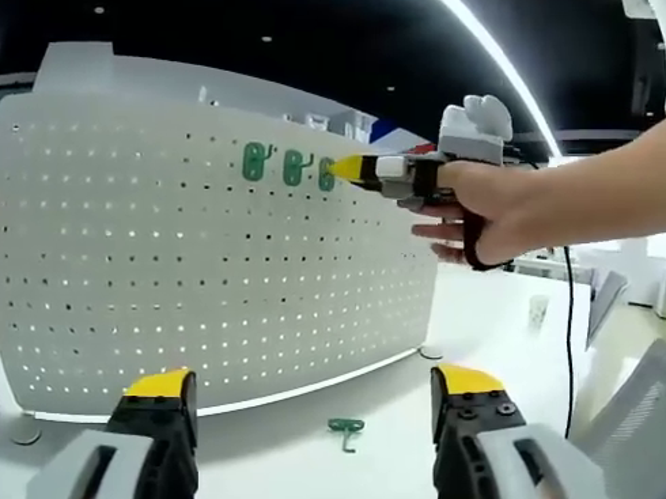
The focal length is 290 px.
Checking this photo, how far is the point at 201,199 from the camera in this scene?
27.3 centimetres

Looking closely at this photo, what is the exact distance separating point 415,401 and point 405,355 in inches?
6.51

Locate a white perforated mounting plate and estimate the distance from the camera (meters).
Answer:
(199, 273), 0.282 meters

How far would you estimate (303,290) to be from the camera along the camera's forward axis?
1.208 feet

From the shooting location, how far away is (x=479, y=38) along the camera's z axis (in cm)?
166.9

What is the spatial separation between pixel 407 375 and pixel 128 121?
21.42 inches

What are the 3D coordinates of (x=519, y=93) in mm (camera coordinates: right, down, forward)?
(2148, -1705, 2368)

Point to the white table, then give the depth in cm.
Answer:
[294,477], 22.2 cm

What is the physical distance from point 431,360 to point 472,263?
34.4 centimetres

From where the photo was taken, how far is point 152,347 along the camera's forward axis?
256 mm

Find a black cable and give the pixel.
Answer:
[567, 328]

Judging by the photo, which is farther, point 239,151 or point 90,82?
point 90,82

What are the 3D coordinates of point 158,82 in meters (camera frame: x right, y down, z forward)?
(-1.668, -1.619, 2.055)

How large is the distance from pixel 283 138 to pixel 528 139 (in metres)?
5.408

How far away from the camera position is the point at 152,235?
0.246m

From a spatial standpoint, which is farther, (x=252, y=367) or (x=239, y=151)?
(x=252, y=367)

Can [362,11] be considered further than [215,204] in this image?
Yes

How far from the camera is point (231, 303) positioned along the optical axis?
310 mm

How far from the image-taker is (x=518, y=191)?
187 mm

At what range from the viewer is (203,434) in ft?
0.856
